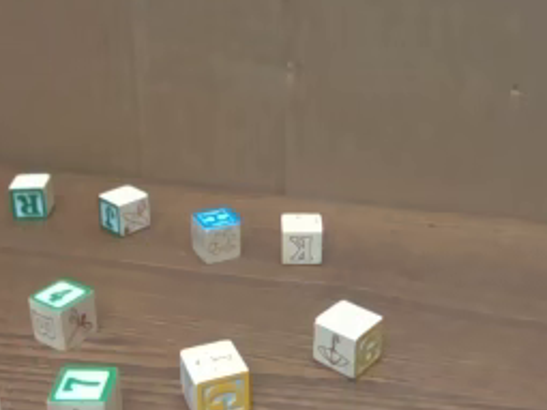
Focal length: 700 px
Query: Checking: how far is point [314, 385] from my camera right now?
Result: 39.6 centimeters.
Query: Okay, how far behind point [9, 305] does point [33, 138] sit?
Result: That's about 24.1 centimeters.
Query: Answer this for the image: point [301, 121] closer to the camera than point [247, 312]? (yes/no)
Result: No.
